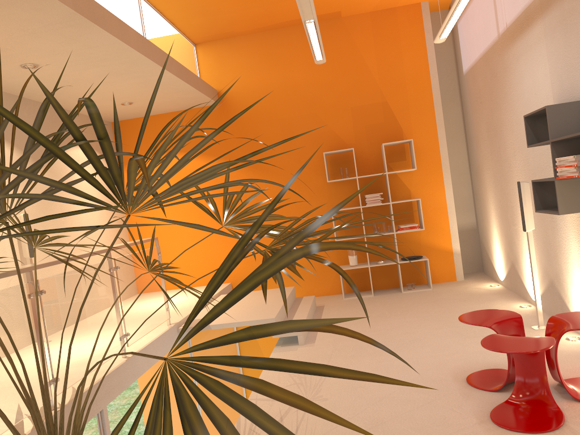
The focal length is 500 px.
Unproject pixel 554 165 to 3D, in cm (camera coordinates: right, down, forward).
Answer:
(189, -37, 359)

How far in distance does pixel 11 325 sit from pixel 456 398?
9.02 feet

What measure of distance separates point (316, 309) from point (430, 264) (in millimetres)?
1789

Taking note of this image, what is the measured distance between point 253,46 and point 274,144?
612 cm

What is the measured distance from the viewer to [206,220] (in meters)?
7.38

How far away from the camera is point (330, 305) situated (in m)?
6.57

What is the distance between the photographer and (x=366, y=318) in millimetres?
5629

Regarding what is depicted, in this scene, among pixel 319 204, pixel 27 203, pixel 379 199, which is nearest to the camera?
pixel 27 203

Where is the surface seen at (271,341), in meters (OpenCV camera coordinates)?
(-0.27, 1.82, 7.35)

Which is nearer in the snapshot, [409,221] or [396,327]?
[396,327]

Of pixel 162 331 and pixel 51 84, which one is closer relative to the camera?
pixel 162 331

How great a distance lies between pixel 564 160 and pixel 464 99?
3886 millimetres

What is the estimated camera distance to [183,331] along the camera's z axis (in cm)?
117

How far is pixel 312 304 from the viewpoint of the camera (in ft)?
20.4

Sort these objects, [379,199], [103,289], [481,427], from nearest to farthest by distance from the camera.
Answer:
1. [481,427]
2. [103,289]
3. [379,199]

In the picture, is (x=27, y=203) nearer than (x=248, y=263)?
Yes

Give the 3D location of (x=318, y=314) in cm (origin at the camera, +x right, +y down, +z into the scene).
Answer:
(35, 119, 613)

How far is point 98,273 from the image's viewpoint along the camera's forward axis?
3813mm

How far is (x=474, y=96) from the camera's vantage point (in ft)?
21.1

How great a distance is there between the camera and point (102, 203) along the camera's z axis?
1445mm

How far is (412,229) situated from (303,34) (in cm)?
311

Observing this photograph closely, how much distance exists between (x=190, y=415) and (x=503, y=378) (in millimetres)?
3077

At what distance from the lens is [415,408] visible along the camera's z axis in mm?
3222
